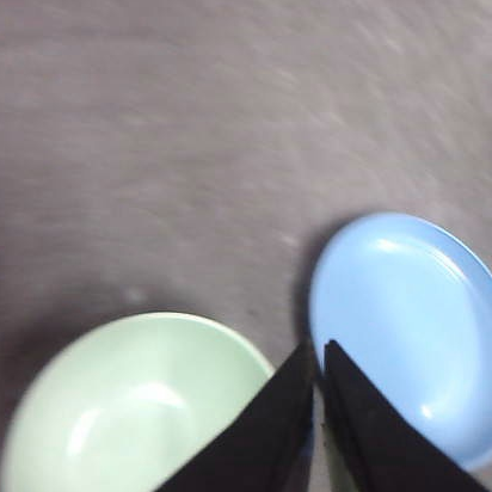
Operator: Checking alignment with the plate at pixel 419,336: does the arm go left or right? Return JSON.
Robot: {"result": "right"}
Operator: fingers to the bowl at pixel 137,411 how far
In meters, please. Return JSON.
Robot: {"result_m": 0.237}
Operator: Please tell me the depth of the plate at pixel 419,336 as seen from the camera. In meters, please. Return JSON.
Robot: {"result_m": 0.433}
